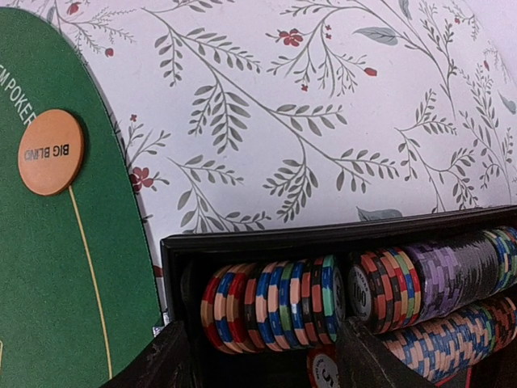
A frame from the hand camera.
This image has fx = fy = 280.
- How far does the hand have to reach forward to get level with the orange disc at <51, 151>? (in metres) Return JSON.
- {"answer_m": 0.056}
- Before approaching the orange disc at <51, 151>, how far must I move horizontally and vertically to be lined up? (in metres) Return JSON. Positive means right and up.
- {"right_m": -0.115, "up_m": 0.056}
